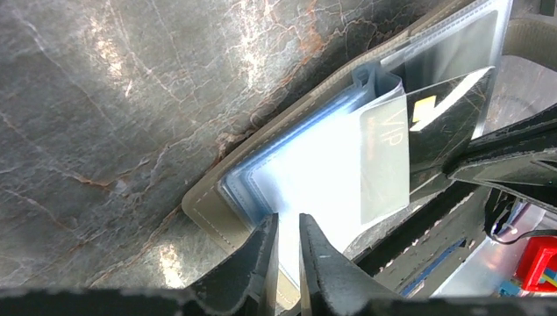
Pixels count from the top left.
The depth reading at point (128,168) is 10.7 cm.
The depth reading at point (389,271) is 27.7 cm.
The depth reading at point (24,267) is 9.8 cm.
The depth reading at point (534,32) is 17.5 cm.
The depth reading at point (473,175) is 17.9 cm.
